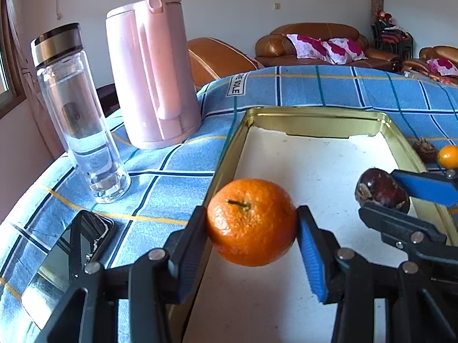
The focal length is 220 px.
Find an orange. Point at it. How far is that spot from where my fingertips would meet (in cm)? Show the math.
Where the fingertips would meet: at (251, 213), depth ≈ 13.1 cm
Orange: at (250, 215), depth ≈ 9.8 cm
Forward = object depth - fingertip depth = 9.8 - 13.1 = -3.3 cm
Right of the fingertips ≈ 0.0 cm
Down from the fingertips ≈ -0.7 cm
Straight-line distance = sqrt(forward^2 + right^2 + down^2) = sqrt((-3.3)^2 + 0.0^2 + (-0.7)^2) = 3.4 cm
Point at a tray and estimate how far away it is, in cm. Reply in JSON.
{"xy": [250, 321], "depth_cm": 12.3}
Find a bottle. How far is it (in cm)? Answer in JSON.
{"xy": [81, 126], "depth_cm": 19.5}
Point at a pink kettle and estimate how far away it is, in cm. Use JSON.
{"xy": [146, 37], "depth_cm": 20.7}
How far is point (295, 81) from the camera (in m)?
0.397
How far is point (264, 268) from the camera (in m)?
0.159
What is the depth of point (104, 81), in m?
1.838
